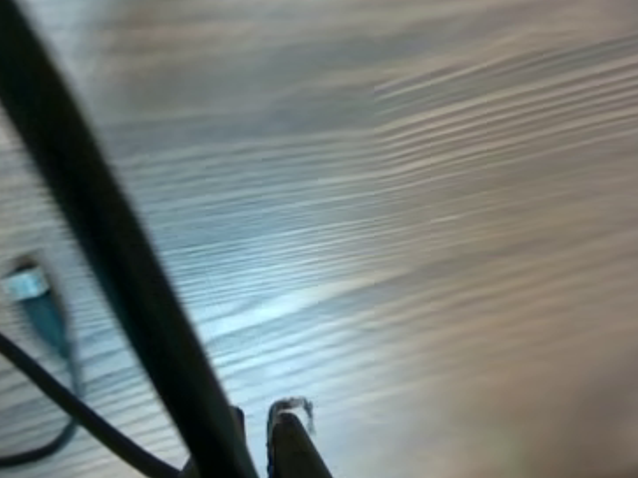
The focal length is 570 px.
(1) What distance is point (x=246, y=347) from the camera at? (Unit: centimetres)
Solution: 27.8cm
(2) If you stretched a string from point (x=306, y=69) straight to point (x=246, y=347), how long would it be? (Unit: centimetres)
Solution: 13.4cm
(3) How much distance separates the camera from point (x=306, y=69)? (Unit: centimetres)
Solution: 22.4cm
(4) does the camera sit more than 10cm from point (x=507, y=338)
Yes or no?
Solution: yes
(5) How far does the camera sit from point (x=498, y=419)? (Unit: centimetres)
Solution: 33.8cm
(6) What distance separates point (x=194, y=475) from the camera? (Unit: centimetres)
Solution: 6.8cm
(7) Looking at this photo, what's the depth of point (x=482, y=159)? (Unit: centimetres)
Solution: 26.0cm
